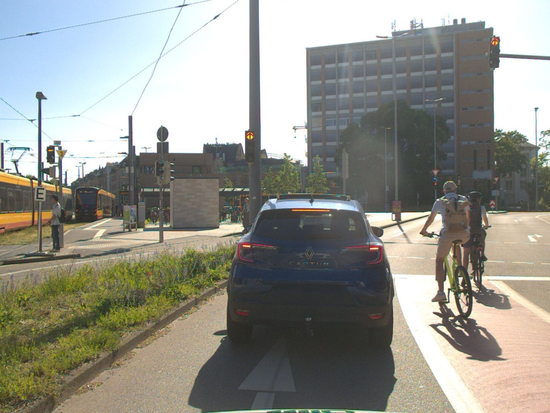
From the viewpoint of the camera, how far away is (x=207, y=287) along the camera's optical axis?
920cm

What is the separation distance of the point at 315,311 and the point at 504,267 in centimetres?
921

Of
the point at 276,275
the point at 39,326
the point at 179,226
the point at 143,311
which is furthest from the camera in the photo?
the point at 179,226

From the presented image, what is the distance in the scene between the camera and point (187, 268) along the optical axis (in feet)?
32.3

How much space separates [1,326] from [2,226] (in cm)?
2539

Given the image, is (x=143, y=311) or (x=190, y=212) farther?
(x=190, y=212)

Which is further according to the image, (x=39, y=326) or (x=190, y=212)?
(x=190, y=212)

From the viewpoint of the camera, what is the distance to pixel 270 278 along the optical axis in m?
5.58

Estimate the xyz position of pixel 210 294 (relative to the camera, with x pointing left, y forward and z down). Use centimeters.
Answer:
(103, 884, 133)

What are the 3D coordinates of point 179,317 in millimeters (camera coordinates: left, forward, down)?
(1239, 7233, 1371)

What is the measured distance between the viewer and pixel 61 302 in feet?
23.7

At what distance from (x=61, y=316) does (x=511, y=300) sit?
6.71 m

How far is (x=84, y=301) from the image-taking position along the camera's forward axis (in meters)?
7.55

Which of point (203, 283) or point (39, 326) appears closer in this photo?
point (39, 326)

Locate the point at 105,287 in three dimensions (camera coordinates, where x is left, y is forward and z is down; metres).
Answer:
(2.35, 7.73, 1.07)

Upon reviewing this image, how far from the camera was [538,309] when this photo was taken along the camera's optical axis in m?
8.14

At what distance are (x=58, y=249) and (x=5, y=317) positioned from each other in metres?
12.9

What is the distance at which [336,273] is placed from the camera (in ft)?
18.1

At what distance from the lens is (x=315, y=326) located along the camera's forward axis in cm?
550

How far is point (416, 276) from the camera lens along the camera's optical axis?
37.8ft

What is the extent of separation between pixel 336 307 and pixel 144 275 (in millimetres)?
4515

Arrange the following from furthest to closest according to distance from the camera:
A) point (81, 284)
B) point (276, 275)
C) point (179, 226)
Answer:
point (179, 226)
point (81, 284)
point (276, 275)

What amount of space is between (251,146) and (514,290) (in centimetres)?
752
